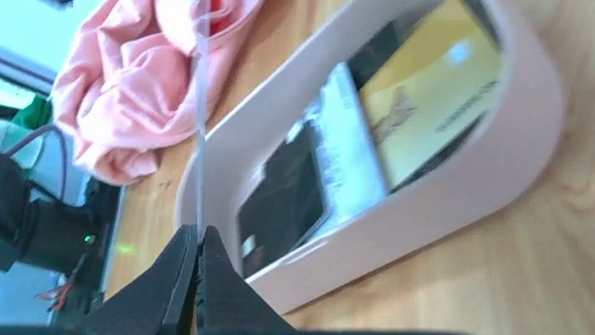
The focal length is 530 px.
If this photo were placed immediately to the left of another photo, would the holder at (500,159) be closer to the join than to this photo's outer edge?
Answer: yes
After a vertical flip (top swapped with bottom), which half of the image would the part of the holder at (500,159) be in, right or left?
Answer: right
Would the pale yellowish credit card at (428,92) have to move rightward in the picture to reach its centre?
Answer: no
